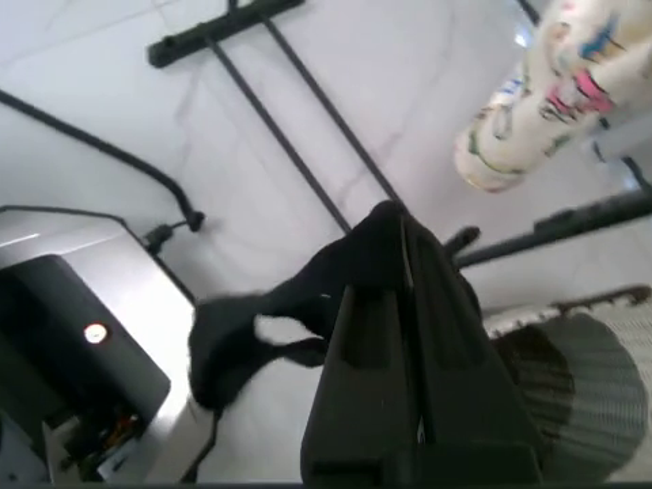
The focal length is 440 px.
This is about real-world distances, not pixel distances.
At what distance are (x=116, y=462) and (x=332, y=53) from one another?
948 millimetres

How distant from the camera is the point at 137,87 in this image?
3.172 ft

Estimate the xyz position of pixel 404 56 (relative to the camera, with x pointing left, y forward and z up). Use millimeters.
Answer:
(-203, 1122, 486)

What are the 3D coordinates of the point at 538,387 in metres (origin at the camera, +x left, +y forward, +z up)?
(-0.476, 0.946, -0.320)

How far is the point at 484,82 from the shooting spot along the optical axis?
116.0cm

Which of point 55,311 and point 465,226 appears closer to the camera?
point 55,311

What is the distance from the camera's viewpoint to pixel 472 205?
108.8 cm

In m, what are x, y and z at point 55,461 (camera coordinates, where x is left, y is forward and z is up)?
(0.249, 0.419, -0.200)

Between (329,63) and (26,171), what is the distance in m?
0.687

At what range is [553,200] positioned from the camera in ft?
3.749

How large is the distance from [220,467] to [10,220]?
57.1 centimetres

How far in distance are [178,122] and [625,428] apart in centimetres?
107.7

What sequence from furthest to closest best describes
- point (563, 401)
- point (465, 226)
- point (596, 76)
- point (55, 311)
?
point (465, 226), point (563, 401), point (55, 311), point (596, 76)

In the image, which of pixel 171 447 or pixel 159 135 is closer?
pixel 171 447

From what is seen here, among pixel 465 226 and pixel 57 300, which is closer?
pixel 57 300

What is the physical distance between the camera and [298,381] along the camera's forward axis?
3.045 ft

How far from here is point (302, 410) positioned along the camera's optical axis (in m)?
0.921

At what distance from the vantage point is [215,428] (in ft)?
2.199

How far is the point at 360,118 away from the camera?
41.97 inches

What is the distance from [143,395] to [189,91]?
653 millimetres

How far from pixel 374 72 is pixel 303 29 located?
20.0cm

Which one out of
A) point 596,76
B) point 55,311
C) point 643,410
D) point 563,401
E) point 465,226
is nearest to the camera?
point 596,76

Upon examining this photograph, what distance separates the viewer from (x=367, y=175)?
41.11 inches
